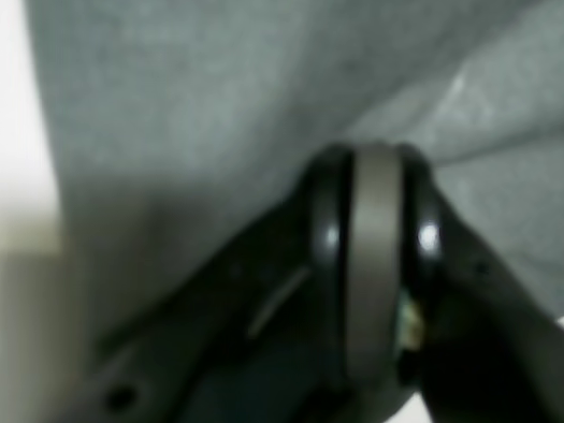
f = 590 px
sensor-to-point at x=14, y=100 distance: 9.0 cm
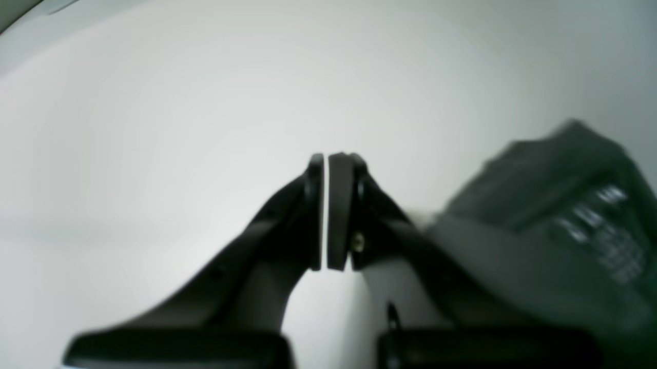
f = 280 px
sensor-to-point at x=96, y=319 distance: 17.1 cm
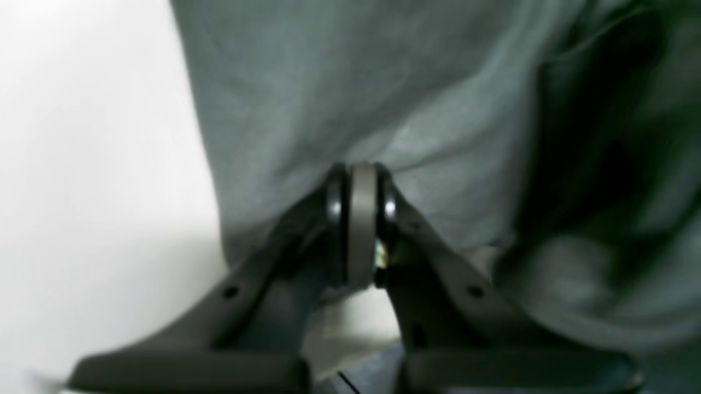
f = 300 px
sensor-to-point at x=81, y=248 distance: 10.7 cm
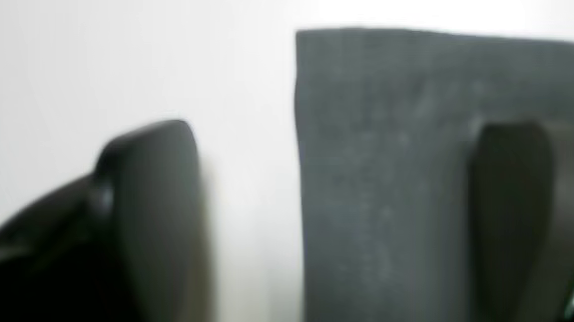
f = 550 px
sensor-to-point at x=572, y=182 distance: 7.1 cm
